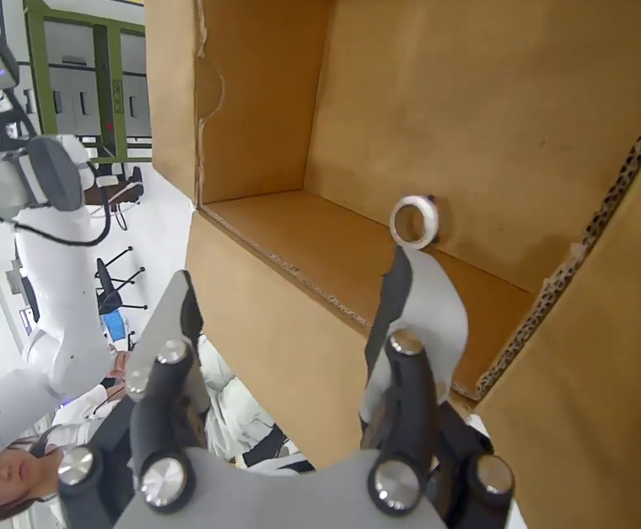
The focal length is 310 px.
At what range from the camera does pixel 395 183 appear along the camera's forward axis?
1.054 feet

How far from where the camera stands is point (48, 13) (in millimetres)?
1088

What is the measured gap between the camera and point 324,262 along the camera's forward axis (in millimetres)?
256

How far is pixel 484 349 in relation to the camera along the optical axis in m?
0.19

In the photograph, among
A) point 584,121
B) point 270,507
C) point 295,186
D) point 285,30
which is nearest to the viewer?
point 270,507

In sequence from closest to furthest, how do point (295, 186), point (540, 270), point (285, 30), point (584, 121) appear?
point (584, 121) < point (540, 270) < point (285, 30) < point (295, 186)

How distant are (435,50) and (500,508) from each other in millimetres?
310

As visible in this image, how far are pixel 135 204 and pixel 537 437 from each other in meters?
3.48

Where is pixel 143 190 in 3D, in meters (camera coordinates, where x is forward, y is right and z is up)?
(2.701, -1.664, 0.687)

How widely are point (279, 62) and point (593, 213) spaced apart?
0.988 ft

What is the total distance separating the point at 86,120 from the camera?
59.55 inches

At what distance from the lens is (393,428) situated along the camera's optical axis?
0.215 feet

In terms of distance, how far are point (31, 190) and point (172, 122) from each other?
0.15 meters

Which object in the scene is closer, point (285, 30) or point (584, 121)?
point (584, 121)

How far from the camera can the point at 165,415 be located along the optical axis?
6.7 centimetres

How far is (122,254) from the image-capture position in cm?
331.9

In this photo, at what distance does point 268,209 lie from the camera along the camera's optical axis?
1.096ft

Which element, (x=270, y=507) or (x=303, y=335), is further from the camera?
(x=303, y=335)

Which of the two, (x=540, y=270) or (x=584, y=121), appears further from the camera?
(x=540, y=270)

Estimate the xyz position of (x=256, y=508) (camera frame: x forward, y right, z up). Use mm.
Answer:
(52, -12, -44)

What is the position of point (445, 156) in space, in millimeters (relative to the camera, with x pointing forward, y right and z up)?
(280, 110, 95)

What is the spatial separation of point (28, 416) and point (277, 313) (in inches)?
17.75

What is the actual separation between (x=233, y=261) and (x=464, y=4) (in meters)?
0.28
